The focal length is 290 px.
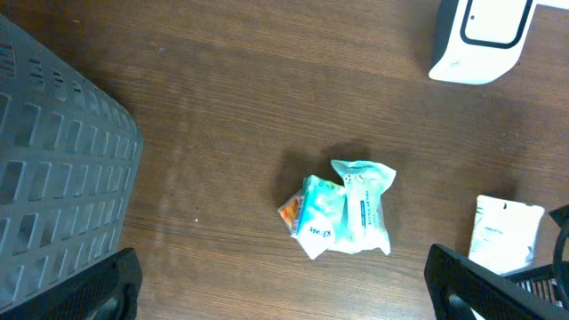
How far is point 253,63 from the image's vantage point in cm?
40.3

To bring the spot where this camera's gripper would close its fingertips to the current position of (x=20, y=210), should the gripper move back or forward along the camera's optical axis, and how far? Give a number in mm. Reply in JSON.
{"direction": "forward", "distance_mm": 96}

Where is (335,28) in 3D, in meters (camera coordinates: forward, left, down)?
(0.410, -0.072, -0.188)

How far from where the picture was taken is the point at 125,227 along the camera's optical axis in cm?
38.0

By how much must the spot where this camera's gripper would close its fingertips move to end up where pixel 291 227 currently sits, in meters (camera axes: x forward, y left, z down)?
(0.267, -0.009, 0.050)

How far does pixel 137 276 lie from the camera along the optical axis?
0.096 m

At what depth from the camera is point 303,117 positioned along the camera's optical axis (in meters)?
0.398

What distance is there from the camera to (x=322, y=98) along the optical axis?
401mm

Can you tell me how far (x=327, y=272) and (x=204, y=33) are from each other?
37.0 cm

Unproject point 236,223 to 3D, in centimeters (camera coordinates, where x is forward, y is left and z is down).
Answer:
(38.4, 6.5, 8.4)

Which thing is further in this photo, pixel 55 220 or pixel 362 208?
pixel 362 208

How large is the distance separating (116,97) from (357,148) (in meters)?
0.338

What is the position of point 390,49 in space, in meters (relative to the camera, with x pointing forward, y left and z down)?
(0.409, -0.151, -0.158)

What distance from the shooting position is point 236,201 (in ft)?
1.269

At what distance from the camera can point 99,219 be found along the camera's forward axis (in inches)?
12.01

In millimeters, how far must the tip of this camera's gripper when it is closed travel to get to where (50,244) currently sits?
232

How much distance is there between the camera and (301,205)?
1.117ft

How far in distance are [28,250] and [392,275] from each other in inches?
15.09

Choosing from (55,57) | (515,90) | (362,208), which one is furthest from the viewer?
(515,90)

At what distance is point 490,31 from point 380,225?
0.266 metres

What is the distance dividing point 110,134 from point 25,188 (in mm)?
106

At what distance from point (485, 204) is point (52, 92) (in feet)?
1.608

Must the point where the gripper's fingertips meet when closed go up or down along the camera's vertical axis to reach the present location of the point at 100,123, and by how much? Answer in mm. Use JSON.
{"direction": "up", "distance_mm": 68}

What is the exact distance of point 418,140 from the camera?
0.399 meters

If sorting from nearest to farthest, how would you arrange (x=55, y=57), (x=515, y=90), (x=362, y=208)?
1. (x=55, y=57)
2. (x=362, y=208)
3. (x=515, y=90)

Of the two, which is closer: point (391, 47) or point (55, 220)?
point (55, 220)
